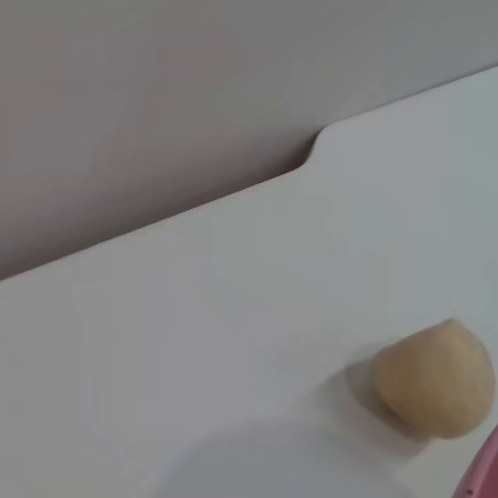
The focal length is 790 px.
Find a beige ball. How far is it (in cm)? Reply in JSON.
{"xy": [434, 378], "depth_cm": 36.5}
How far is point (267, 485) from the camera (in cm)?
35.5
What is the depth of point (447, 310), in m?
0.465
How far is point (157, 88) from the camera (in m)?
0.388
